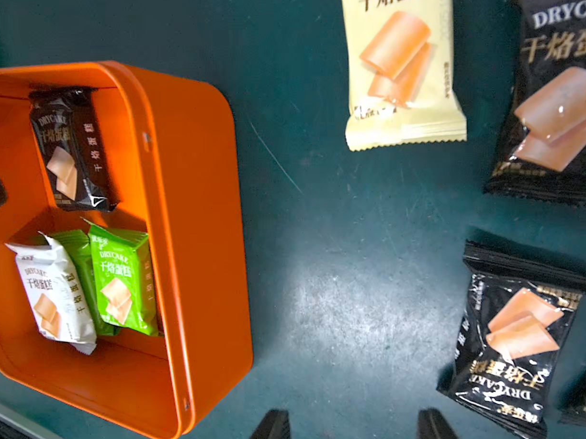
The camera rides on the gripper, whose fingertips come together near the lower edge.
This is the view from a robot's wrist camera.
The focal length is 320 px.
fingertip plane to the white packet @ (43, 262) (inches) = 5.3
gripper lateral delta to the white packet @ (43, 262) (inches; positive means right) = -8.5
gap fingertips the black cookie packet @ (524, 294) (inches) = 3.7
the orange storage box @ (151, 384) forward separation from the fingertips along the tool axis (inches) = 4.0
the orange storage box lateral position vs fingertips (inches; positive means right) = -5.5
